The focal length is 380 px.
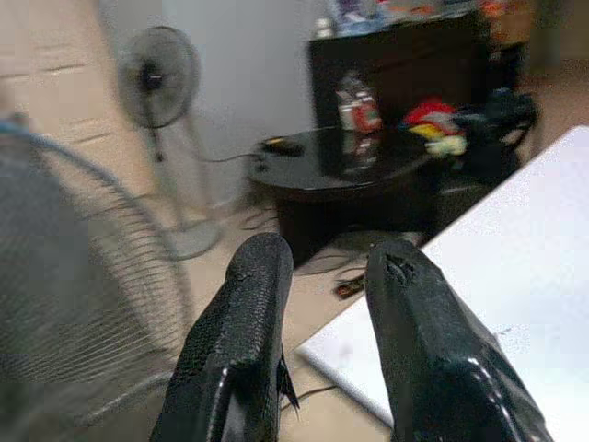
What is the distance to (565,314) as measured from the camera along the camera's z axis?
0.302m

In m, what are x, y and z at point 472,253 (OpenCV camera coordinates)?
(0.183, 0.034, 0.389)

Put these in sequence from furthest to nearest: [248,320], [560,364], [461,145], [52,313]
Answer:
[461,145], [52,313], [560,364], [248,320]

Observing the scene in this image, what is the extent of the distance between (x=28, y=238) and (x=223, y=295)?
318mm

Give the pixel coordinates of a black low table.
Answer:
[368,175]

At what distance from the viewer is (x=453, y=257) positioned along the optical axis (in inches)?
15.29

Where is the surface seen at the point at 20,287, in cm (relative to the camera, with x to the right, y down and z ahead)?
(-23.2, 5.6, 31.2)

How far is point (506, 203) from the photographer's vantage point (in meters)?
0.469

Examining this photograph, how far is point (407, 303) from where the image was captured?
0.070 m

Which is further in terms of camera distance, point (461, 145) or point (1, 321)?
point (461, 145)

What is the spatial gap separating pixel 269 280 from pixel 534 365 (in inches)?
10.87

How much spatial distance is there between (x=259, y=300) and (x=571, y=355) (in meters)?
0.298

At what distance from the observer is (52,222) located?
321 millimetres

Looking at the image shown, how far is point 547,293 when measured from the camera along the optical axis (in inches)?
12.79

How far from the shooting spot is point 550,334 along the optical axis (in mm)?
286

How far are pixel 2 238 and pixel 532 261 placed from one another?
1.550 feet

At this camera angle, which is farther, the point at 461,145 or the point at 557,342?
the point at 461,145

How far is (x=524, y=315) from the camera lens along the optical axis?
30.6 centimetres

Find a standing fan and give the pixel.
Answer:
(160, 91)
